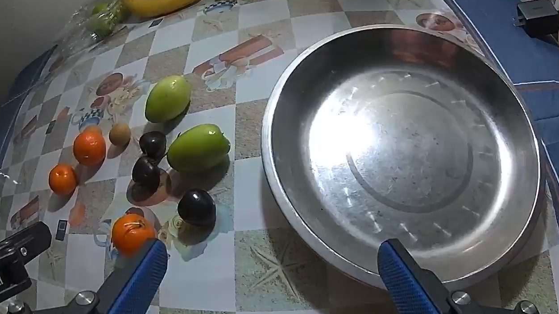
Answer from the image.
Question: From the camera, how far is the green fruit located at (200, 147)?
Answer: 0.210m

Question: Would the green fruit located at (200, 147) make it through a 0.05m-wide passage? Return a boolean.
Answer: true

Question: How far from the camera would you say the steel bowl located at (391, 131) is?
Answer: 0.214m

Question: Could you work out the distance between the steel bowl located at (391, 131) and the green fruit located at (200, 147)?
Answer: 0.158m

